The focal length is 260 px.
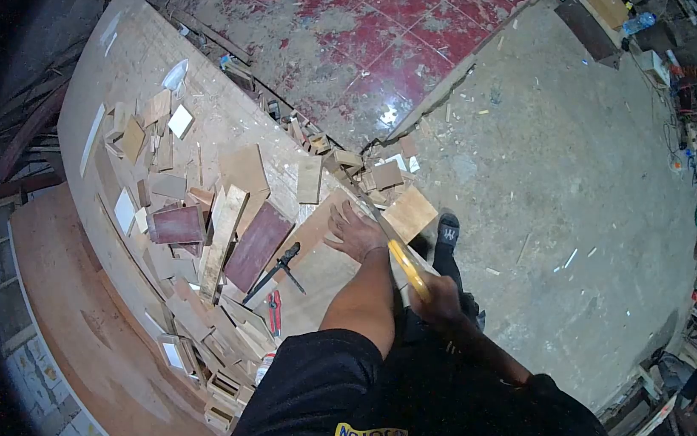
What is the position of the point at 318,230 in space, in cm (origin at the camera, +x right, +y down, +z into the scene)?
(-7.4, 3.1, 64.7)

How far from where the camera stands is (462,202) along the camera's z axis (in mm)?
1273

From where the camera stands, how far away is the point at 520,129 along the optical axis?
44.56 inches

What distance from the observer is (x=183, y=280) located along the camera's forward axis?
0.744 m

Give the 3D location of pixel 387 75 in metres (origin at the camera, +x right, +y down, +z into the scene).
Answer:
(0.164, -0.673, 1.093)

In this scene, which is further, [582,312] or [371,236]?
[582,312]

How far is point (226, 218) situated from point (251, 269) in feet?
0.512

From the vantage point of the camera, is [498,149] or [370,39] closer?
[370,39]

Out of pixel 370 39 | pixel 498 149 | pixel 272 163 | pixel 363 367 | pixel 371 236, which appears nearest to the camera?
pixel 363 367

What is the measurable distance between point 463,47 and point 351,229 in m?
1.084

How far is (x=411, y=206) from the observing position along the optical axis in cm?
60.2

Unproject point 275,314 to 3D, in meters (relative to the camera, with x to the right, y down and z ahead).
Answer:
(-0.209, 0.263, 0.674)

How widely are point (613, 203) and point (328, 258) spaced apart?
6.314ft

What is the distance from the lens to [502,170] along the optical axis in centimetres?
119.4

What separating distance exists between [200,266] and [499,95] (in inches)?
60.05

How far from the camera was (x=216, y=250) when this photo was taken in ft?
2.199

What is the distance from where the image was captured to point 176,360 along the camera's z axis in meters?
0.702

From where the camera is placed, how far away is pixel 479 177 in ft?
4.009

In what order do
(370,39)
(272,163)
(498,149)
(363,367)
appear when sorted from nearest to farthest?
(363,367), (272,163), (370,39), (498,149)

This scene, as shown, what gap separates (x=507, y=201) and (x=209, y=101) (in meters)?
1.422

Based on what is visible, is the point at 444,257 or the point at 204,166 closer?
the point at 204,166

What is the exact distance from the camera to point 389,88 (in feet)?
3.624

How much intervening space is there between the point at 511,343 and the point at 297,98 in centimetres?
199.8
